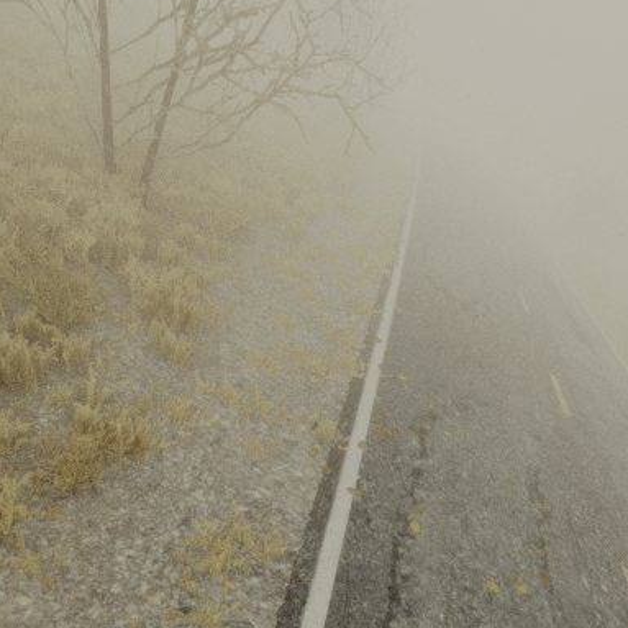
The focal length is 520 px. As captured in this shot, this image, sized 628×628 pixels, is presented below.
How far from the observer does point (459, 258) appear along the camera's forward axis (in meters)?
14.6

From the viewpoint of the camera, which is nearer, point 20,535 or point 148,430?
point 20,535

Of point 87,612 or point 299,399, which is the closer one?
point 87,612

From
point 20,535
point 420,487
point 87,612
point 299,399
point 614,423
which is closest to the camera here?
point 87,612

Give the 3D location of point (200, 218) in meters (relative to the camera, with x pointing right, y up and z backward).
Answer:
(-1.71, 1.43, -8.98)

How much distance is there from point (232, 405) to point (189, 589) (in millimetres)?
2189

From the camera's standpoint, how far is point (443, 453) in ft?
19.9

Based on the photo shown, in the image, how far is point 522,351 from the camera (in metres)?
10.3

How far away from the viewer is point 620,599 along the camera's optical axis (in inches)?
195

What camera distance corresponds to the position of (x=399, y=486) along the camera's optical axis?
5.25m

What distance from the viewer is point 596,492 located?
22.0 ft

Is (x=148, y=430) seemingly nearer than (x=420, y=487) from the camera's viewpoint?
Yes

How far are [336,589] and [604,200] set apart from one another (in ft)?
113

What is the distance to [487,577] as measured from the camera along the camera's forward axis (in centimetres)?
452

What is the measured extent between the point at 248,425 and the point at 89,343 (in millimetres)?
1625

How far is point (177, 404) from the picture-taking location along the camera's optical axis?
199 inches

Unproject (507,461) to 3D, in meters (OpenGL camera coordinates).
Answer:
(2.56, -1.94, -6.45)

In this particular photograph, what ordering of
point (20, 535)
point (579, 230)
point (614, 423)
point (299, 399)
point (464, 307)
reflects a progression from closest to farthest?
point (20, 535)
point (299, 399)
point (614, 423)
point (464, 307)
point (579, 230)

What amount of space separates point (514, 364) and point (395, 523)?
573 centimetres

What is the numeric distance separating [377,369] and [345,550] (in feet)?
10.8

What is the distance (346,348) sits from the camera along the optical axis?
7384 millimetres

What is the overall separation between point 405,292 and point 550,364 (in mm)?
3443
